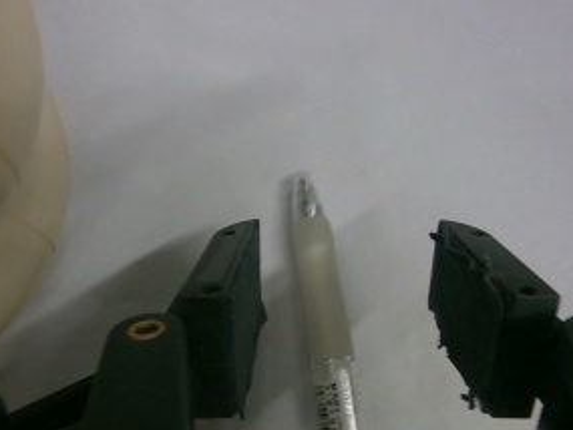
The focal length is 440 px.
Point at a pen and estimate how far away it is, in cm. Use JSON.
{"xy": [324, 332], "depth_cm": 11.3}
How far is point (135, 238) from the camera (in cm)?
11.2
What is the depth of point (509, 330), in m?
0.070
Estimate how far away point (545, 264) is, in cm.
16.1
